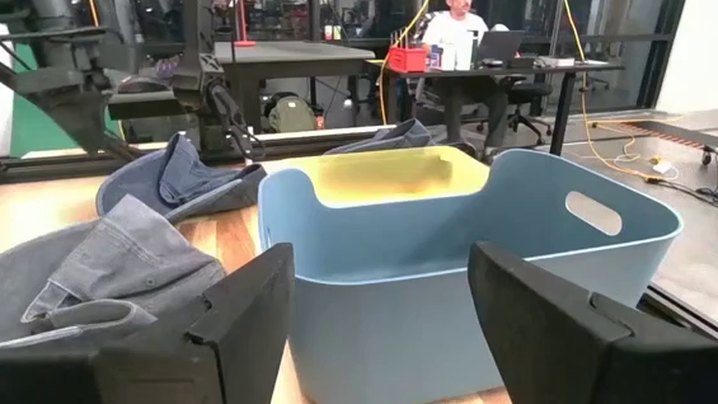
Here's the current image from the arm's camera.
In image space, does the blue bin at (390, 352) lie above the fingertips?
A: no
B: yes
A
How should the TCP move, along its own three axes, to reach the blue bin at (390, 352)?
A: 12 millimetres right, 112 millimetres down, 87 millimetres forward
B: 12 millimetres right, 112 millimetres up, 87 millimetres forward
A
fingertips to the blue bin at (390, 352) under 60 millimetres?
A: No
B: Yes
A
